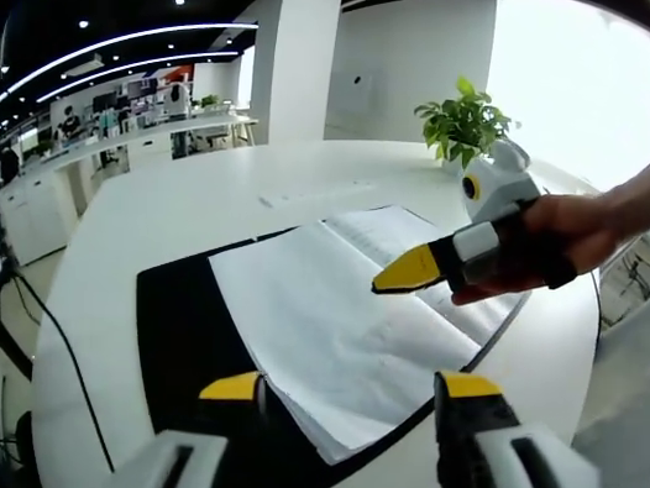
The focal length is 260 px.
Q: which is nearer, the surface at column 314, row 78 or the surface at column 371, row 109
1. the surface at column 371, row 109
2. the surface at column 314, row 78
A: 2. the surface at column 314, row 78
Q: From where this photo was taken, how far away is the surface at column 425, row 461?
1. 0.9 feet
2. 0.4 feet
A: 2. 0.4 feet
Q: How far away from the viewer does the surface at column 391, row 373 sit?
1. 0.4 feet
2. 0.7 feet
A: 2. 0.7 feet
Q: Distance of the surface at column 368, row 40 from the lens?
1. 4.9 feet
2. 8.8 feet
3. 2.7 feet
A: 2. 8.8 feet
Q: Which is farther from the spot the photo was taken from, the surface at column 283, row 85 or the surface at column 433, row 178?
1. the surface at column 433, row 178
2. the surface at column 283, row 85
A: 2. the surface at column 283, row 85
